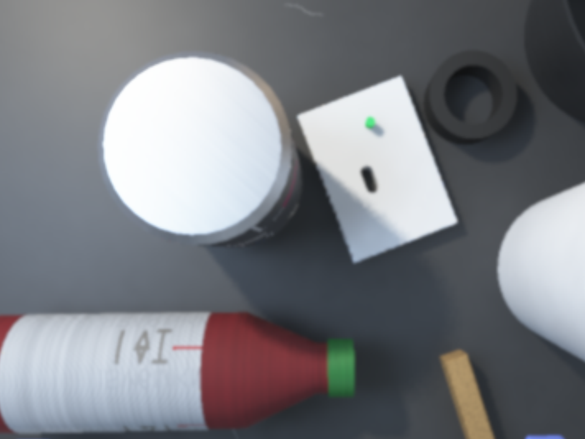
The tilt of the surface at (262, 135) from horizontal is 0°.
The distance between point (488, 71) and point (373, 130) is 0.070 metres.
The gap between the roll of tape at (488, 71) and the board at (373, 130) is 0.007 metres.
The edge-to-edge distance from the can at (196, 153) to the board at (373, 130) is 0.008 metres.
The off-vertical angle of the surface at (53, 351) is 59°.
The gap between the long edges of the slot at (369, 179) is 0.007 metres.
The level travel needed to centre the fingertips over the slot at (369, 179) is 0.088 metres.
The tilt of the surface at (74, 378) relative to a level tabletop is 5°.
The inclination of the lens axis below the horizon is 85°.
